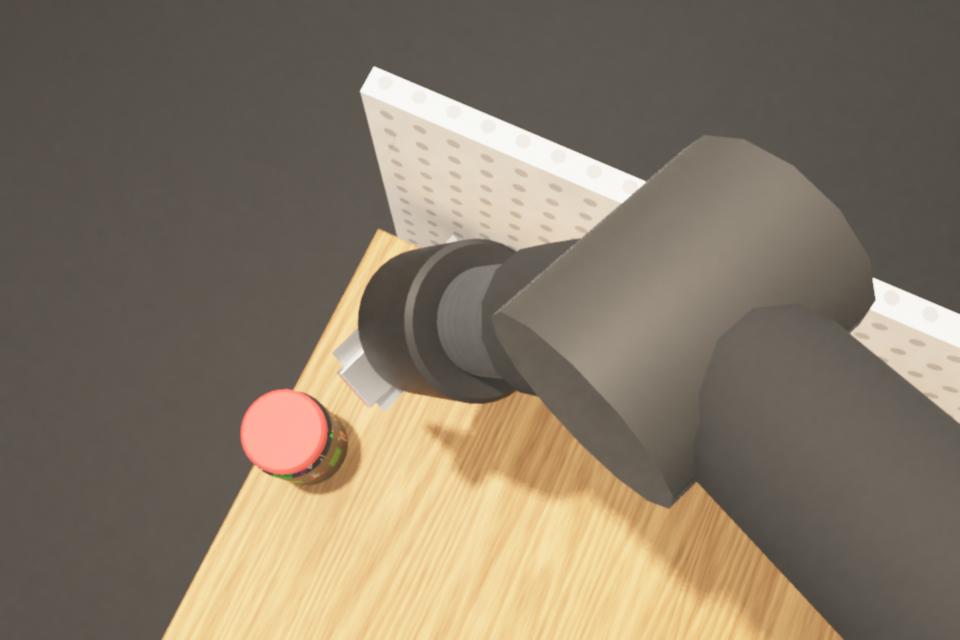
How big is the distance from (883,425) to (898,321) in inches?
14.37

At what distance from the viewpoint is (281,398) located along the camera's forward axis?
0.57 m

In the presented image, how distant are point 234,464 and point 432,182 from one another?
0.81 metres

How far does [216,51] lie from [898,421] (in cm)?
148.9

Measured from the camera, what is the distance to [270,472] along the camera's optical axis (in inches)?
22.61

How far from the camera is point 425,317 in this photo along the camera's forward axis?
0.35 m

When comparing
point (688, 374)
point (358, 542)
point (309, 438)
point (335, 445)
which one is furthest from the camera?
point (358, 542)

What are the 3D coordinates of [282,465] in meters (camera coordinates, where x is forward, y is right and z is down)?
(0.558, -0.131, 0.096)

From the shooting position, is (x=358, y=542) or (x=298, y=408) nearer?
(x=298, y=408)

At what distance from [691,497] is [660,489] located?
44.3 centimetres

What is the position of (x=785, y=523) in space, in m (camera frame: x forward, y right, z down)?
(0.202, 0.073, 0.049)

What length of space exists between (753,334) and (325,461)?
424 mm

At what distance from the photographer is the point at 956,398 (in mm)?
590

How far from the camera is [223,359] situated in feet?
4.41

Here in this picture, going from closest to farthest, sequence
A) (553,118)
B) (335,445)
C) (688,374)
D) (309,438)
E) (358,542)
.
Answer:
1. (688,374)
2. (309,438)
3. (335,445)
4. (358,542)
5. (553,118)

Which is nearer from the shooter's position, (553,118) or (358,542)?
(358,542)

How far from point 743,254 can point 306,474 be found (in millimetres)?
422

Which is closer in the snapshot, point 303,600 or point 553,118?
point 303,600

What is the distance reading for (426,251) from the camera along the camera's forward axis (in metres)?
0.37

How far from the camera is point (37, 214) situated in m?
1.41

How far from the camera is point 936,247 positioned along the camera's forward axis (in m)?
1.40

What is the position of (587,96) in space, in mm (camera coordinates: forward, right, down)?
(1466, 187, -388)

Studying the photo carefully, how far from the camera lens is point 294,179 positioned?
142.4 centimetres
